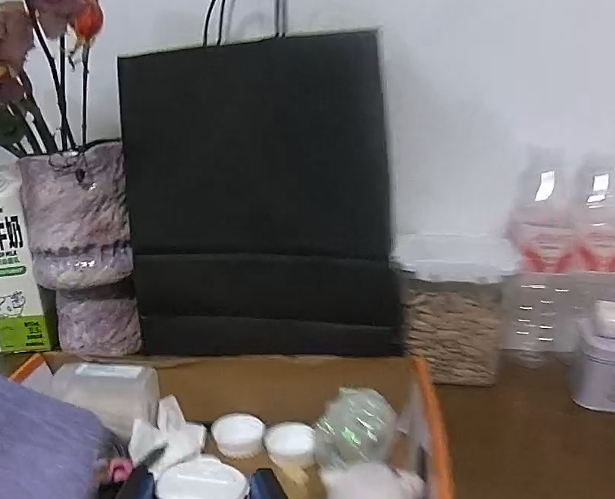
more distant: the milk carton near (4, 265) or the point at (588, 322): the milk carton near (4, 265)
the black paper bag near (254, 196) camera depth: 494 millimetres
distance from camera to the box near (432, 409): 347 millimetres
the milk carton near (4, 265) ↔ the box near (432, 409) distance: 496 millimetres
the point at (227, 194) depth from viewpoint: 500 millimetres
distance from the black paper bag near (254, 196) to the point at (191, 142): 75 millimetres
the point at (201, 52) → the point at (266, 18) length: 114 millimetres
the point at (191, 142) depth: 494 millimetres
